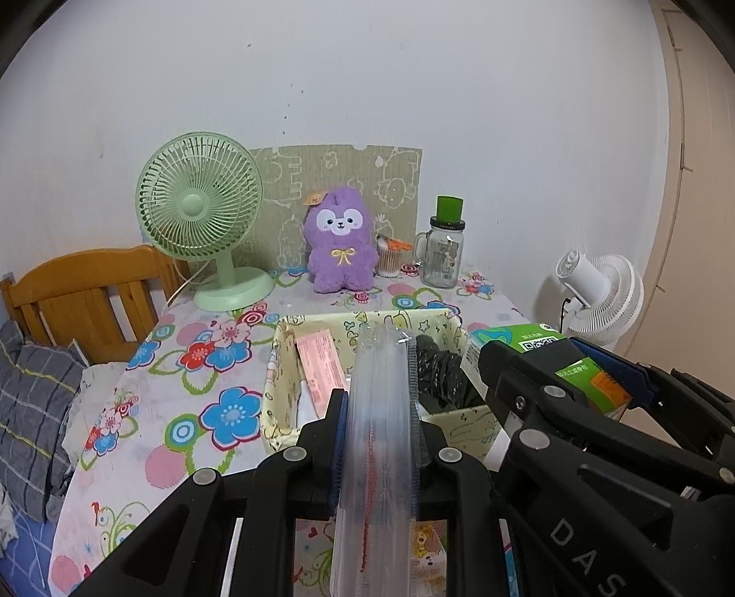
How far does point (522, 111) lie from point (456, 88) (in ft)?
0.64

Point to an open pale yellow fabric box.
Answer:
[461, 429]

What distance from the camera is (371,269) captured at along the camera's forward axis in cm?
58.9

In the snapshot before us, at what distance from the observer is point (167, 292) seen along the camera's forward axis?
0.62 meters

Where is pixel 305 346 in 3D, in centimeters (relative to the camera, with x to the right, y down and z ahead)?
(-6.8, 5.1, 31.5)

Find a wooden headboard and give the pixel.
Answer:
(85, 288)

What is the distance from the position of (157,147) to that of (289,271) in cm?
45.9

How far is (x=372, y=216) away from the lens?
0.67m

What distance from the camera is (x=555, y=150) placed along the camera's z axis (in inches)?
24.84

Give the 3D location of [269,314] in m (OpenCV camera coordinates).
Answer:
(-0.174, 0.027, 0.506)

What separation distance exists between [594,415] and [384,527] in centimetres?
6.4

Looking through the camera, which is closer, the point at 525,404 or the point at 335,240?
the point at 525,404

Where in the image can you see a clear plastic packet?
(377,442)

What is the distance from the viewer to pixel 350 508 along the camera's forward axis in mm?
66

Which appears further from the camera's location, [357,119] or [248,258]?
[248,258]

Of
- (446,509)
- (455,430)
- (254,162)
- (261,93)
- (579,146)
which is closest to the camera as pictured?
(446,509)

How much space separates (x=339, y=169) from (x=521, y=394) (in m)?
0.62

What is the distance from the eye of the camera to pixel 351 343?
13.03 inches

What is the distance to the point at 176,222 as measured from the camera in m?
0.38

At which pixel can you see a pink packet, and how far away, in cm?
(319, 365), 30.4 cm

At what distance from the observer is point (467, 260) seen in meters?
0.75
